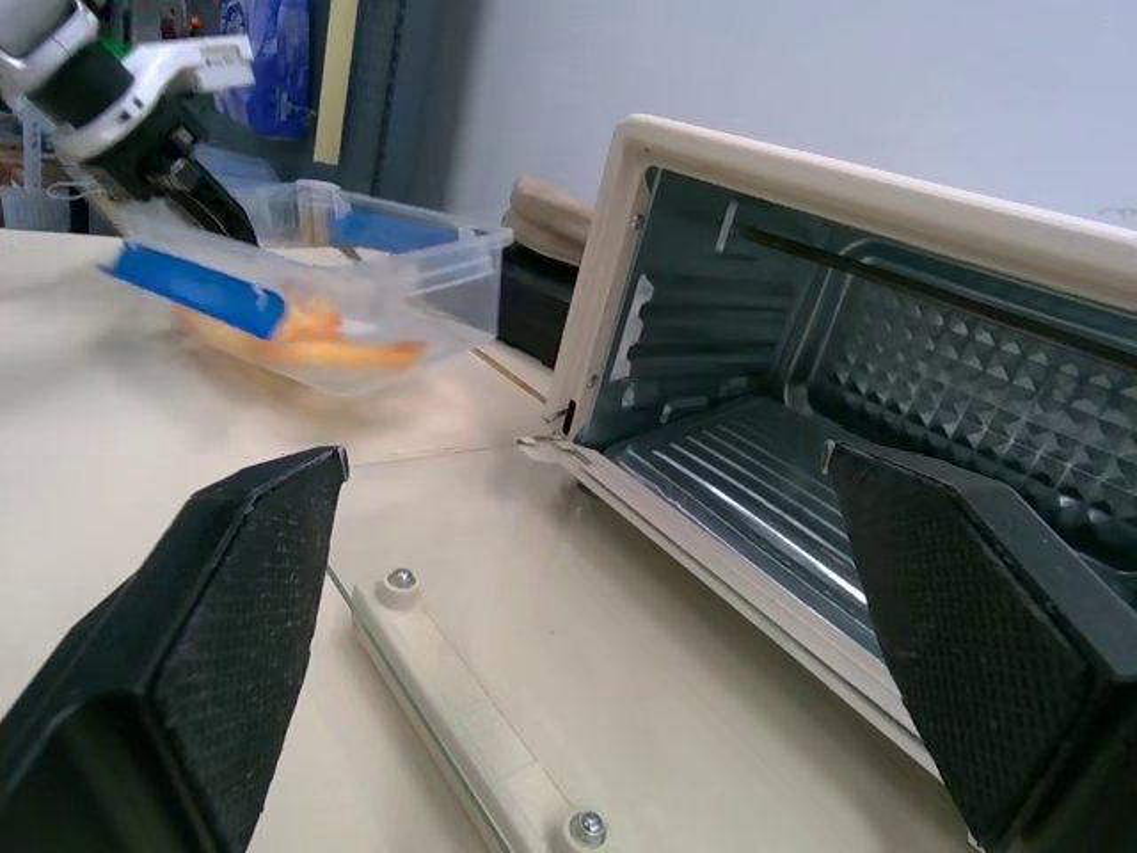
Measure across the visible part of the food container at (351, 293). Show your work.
Actual span ≈ 19.5 cm
Edge pixels: (127, 237), (494, 330)
Span in the image = sqrt((494 - 127)^2 + (330 - 237)^2) = 379 px
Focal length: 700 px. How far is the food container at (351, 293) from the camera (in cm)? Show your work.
Depth = focal length * actual span / span in the image = 700 * 19.5 / 379 = 36.0 cm
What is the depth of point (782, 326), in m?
0.46
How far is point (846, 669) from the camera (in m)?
0.25
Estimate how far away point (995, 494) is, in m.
0.07
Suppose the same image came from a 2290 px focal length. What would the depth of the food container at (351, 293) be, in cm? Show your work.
Depth = focal length * actual span / span in the image = 2290 * 19.5 / 379 = 117.8 cm
